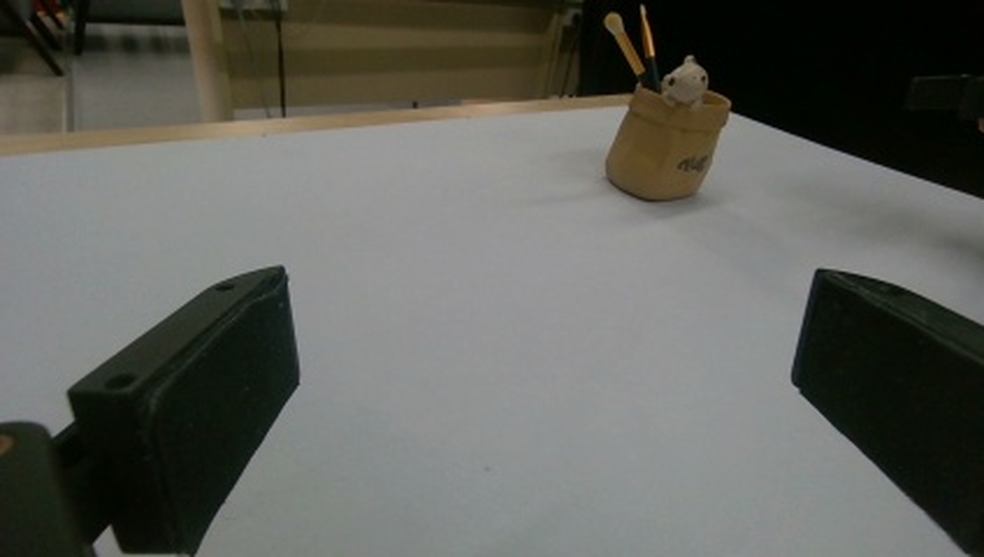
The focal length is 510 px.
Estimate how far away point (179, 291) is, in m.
0.24
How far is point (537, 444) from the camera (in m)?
0.19
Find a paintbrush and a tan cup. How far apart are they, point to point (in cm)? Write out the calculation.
Paintbrush: pixel (627, 45), depth ≈ 37.1 cm
Tan cup: pixel (660, 154), depth ≈ 38.2 cm
Offset across the image ≈ 8.3 cm
Depth offset = 38.2 − 37.1 = 1.1 cm
Straight-line distance = √(offset across the image² + depth offset²) = √(8.3² + 1.1²) = 8.4 cm
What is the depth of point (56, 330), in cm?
20.7
